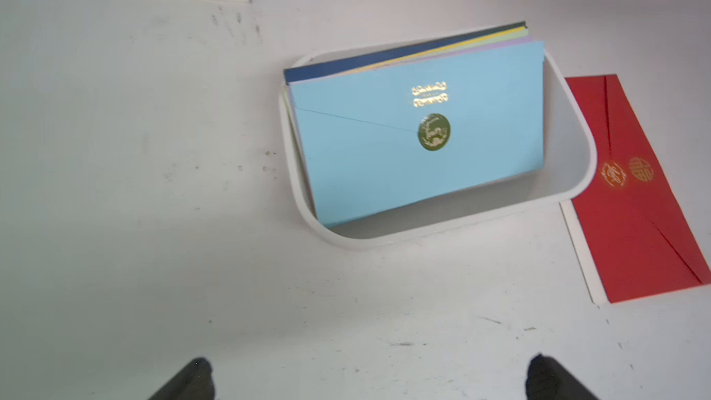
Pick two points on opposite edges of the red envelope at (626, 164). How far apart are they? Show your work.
Physical size ≈ 22.4 cm
Opposite edges: (609, 75), (652, 294)
Apparent size = sqrt((652 - 609)^2 + (294 - 75)^2) = 223 px
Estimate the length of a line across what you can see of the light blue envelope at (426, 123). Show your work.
Physical size ≈ 10.5 cm
Opposite edges: (415, 62), (439, 194)
Apparent size = sqrt((439 - 415)^2 + (194 - 62)^2) = 134 px
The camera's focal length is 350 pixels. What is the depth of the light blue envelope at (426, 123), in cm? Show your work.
Depth = focal length * physical size / apparent size = 350 * 10.5 / 134 = 27.4 cm
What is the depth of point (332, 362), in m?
0.263
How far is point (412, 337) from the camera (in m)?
0.275
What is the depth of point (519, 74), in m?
0.297
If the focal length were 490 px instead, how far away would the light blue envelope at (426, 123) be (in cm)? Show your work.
Depth = focal length * physical size / apparent size = 490 * 10.5 / 134 = 38.4 cm
